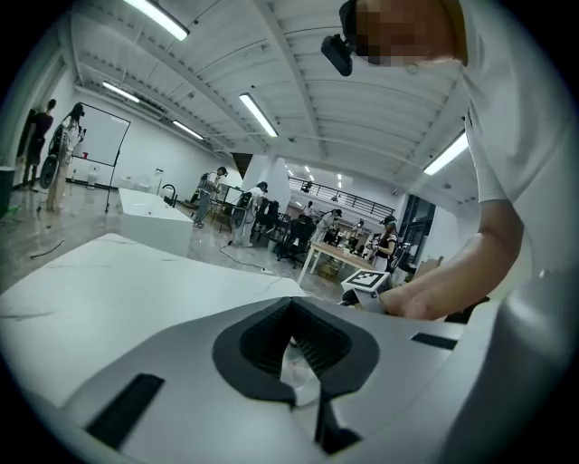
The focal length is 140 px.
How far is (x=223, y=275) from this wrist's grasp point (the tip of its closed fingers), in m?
0.381

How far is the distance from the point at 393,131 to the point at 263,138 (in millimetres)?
3462

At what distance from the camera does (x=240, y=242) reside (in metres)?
3.168

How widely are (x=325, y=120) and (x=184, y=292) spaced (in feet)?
10.411

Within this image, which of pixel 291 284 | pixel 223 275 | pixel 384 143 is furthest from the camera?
pixel 384 143

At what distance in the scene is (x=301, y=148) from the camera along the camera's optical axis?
11.696ft

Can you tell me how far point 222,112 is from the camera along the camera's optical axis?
2.742 meters

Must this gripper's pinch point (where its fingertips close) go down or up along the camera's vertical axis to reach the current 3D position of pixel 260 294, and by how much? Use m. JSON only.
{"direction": "down", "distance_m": 0.140}

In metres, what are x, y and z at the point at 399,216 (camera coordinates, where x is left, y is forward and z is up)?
(-6.077, 6.395, 0.862)

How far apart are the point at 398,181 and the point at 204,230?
5.126 metres

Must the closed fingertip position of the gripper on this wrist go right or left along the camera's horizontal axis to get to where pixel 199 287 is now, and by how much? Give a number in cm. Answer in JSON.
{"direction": "left", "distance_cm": 24.5}

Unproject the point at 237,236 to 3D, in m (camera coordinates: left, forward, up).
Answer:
(1.250, 3.116, -0.127)

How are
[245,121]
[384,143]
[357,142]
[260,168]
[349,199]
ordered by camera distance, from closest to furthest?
[384,143]
[357,142]
[245,121]
[260,168]
[349,199]

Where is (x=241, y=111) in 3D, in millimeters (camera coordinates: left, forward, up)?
(1204, 2611, 2943)

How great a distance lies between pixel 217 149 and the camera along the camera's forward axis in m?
4.495

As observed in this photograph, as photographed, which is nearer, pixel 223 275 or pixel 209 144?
pixel 223 275

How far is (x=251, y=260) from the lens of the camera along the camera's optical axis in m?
2.659

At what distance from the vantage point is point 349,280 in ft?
0.795

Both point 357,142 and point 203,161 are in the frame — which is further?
point 203,161

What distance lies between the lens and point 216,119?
3082 millimetres

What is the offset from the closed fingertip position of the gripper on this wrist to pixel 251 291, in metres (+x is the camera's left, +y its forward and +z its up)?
(0.127, 0.279, -0.129)

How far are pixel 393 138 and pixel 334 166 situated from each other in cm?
175.7

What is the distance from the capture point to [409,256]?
15.808 ft

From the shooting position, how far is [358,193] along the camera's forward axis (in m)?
5.583

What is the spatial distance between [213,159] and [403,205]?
9.707 meters

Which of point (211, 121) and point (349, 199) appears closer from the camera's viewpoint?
point (211, 121)

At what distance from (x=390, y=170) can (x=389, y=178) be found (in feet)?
0.695
